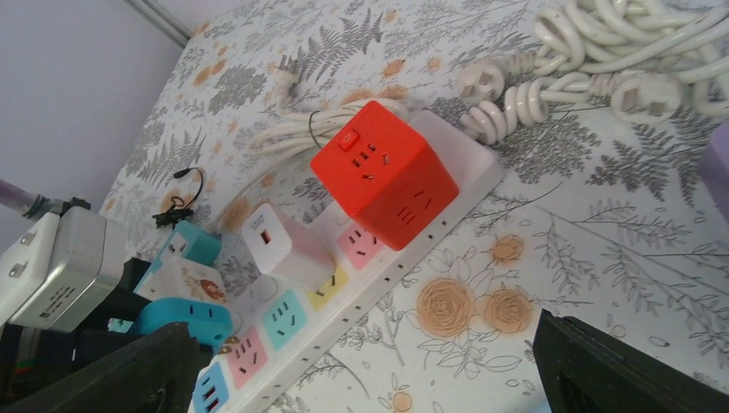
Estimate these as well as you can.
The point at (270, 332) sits 273 mm from the camera.
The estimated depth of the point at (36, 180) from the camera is 573 mm.
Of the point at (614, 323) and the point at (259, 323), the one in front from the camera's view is the point at (614, 323).
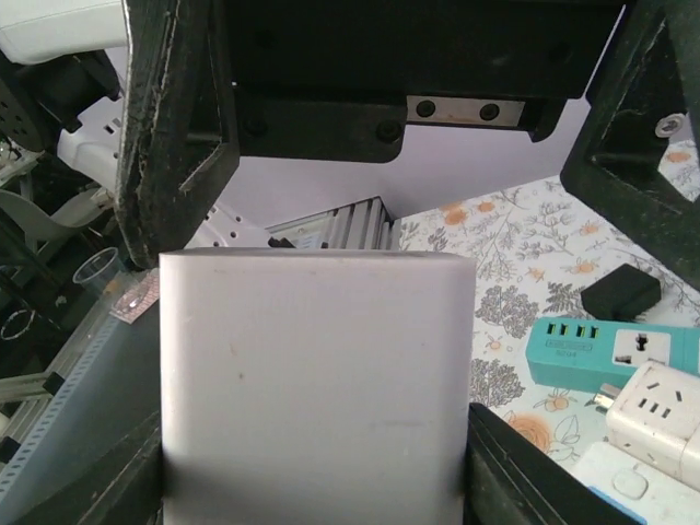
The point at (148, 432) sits 77 mm from the camera.
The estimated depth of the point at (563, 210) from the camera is 555 mm.
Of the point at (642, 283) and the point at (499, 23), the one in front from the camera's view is the point at (499, 23).
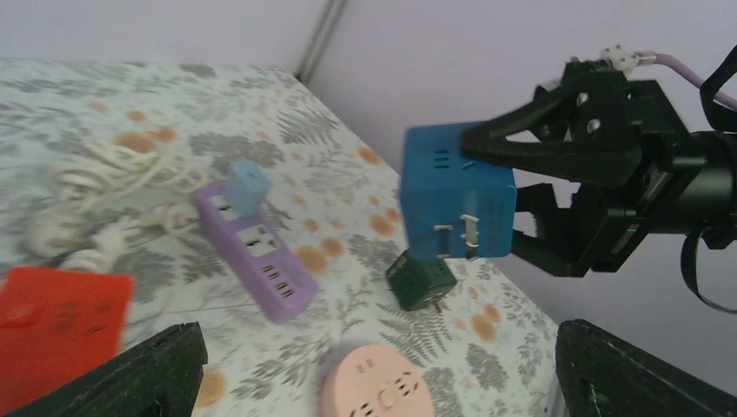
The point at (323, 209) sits 510 mm from the camera.
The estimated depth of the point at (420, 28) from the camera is 647 mm.
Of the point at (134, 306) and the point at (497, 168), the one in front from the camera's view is the point at (497, 168).
